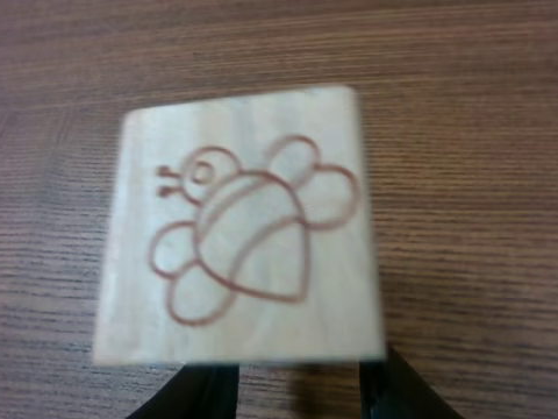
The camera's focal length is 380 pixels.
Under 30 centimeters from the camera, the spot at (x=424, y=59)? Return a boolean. True
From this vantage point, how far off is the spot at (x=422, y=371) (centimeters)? About 11.0 centimeters
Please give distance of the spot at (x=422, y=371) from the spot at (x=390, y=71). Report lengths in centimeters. About 11.7 centimeters
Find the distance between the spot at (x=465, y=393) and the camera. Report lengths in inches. About 4.1 inches
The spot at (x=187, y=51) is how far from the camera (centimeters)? About 18.6 centimeters
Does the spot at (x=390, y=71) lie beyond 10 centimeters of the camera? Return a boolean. True
